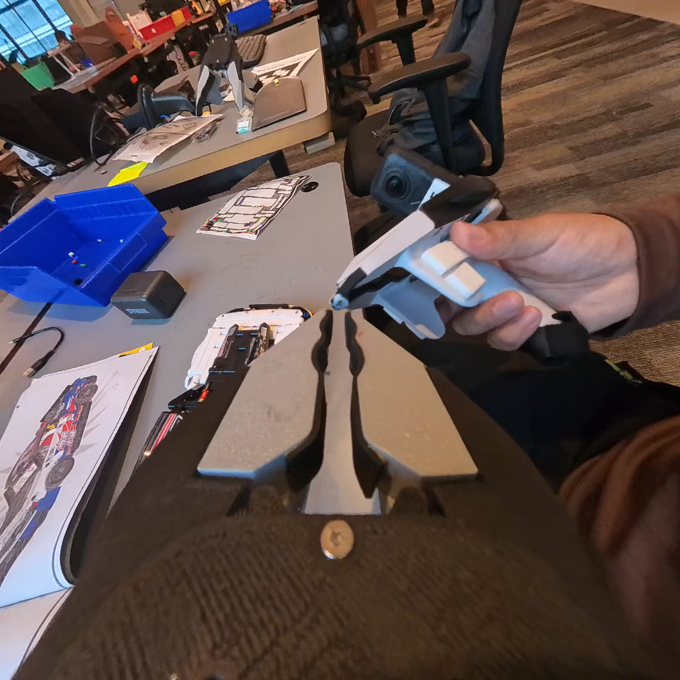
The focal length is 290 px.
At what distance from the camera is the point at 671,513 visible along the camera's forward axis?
0.17m

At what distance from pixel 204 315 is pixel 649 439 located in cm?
48.9

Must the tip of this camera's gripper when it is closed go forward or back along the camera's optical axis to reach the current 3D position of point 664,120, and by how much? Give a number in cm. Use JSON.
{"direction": "forward", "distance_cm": 126.1}

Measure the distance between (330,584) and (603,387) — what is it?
1.199ft

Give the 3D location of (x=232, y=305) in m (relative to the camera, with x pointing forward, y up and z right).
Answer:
(0.398, 0.048, -0.150)

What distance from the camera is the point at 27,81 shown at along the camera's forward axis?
8.860 feet

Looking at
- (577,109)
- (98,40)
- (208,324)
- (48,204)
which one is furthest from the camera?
(98,40)

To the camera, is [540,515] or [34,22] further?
[34,22]

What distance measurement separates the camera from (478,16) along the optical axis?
0.74 meters

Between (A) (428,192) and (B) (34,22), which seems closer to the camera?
(A) (428,192)

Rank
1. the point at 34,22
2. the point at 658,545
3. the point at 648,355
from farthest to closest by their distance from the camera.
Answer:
the point at 34,22 → the point at 648,355 → the point at 658,545

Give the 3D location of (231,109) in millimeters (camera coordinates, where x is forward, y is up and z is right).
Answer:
(697, 563, -265)

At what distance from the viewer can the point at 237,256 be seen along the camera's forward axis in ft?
1.53

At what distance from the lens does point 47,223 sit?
602 millimetres

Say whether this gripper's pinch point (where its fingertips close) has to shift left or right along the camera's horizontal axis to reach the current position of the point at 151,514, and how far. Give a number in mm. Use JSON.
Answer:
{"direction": "left", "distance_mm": 37}

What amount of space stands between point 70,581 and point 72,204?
2.232 ft

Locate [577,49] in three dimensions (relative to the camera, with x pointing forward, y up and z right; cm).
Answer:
(212.1, 216.1, 176.3)

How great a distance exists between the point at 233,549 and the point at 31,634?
0.31m

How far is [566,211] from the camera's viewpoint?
4.093 feet

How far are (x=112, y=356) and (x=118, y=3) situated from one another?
7.18 metres

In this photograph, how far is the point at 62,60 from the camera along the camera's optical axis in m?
2.60

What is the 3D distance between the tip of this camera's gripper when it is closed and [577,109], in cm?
244.7

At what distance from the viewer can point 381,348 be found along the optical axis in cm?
10.4

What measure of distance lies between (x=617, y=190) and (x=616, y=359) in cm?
88.8

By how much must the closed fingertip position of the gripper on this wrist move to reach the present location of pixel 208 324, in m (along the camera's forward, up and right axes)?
(0.236, 0.006, -0.179)

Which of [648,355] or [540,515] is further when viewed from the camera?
[648,355]

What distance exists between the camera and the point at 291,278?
0.40 meters
